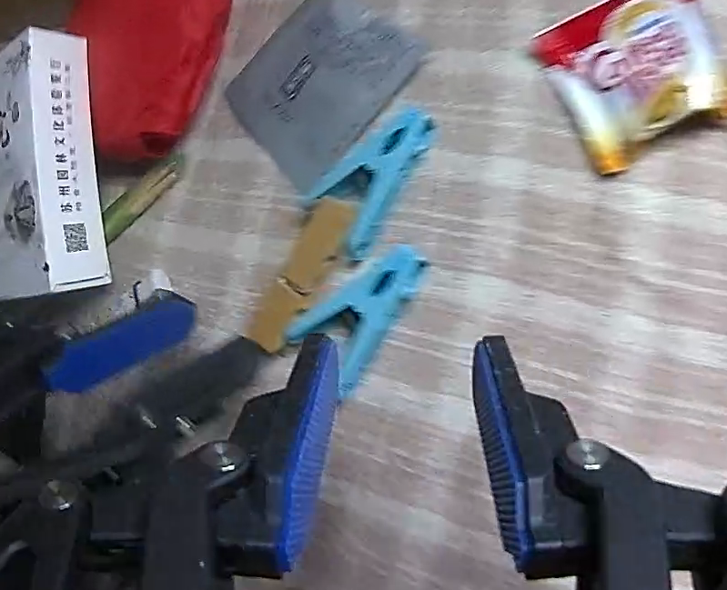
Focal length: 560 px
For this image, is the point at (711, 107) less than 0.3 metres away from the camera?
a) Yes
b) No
a) Yes
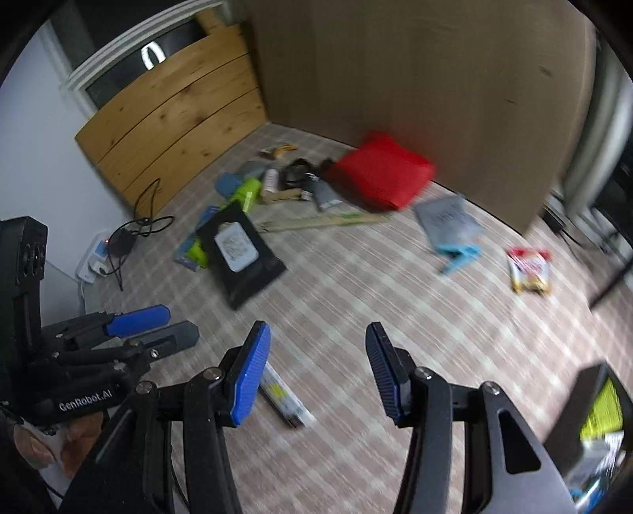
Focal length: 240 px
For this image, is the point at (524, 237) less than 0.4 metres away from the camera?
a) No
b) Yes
b) Yes
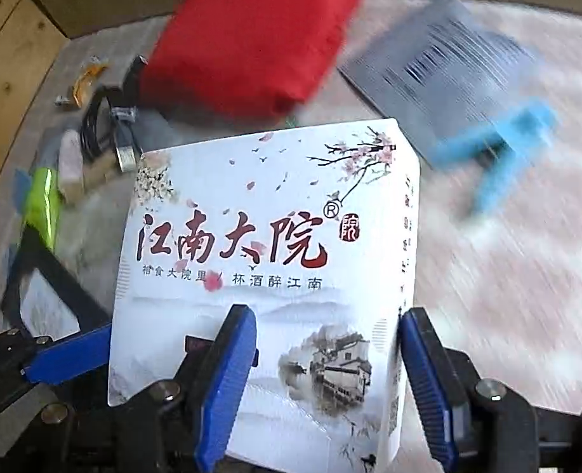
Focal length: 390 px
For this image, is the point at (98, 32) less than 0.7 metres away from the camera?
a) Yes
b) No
a) Yes
